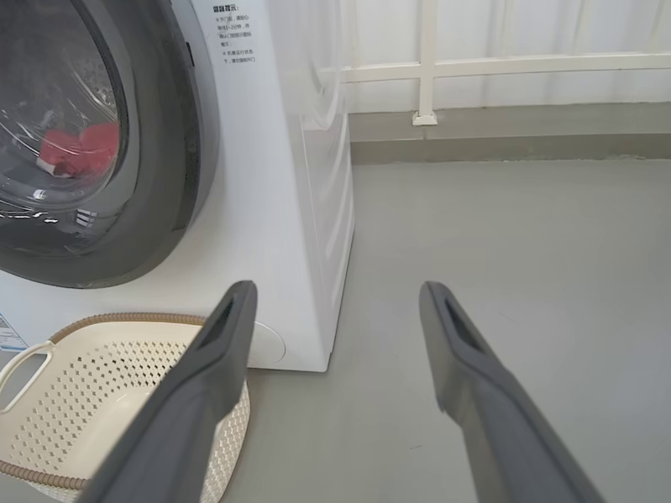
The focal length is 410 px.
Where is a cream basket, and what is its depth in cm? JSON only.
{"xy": [46, 437], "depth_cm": 55.2}
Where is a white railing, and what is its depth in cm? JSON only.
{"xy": [427, 70], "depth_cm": 125.0}
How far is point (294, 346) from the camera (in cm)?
61.2
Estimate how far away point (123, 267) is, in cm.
48.3
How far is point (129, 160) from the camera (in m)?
0.42
